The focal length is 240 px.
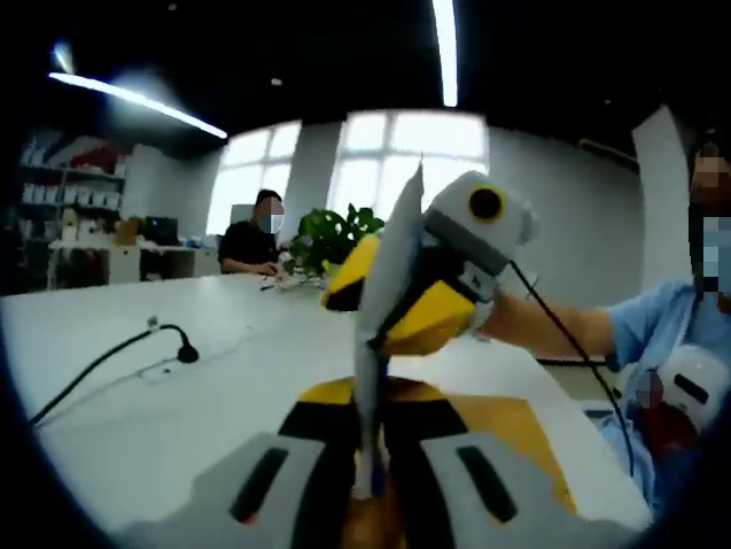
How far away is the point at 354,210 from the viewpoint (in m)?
0.903

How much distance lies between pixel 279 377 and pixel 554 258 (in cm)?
266.8

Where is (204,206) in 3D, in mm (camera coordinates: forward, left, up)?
(3460, 2877, 1204)

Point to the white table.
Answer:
(160, 401)

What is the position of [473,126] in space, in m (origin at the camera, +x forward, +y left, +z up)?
(2.160, -1.219, 1.686)

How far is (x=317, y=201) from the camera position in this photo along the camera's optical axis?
2.760 metres

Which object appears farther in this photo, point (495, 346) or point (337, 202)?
point (337, 202)

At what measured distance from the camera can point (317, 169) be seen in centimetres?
274.8

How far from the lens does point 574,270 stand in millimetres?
1839

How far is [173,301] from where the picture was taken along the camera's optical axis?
0.486 meters

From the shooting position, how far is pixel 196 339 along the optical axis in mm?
338

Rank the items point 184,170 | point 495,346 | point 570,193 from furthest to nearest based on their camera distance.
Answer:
point 184,170
point 570,193
point 495,346

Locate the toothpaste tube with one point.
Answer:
(390, 261)

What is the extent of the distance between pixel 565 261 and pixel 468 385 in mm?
2504

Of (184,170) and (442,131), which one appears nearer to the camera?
(442,131)

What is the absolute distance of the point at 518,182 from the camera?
201.9 cm

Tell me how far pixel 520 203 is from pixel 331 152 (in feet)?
9.768

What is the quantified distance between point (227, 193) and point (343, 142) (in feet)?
6.892

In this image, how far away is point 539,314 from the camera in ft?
0.815
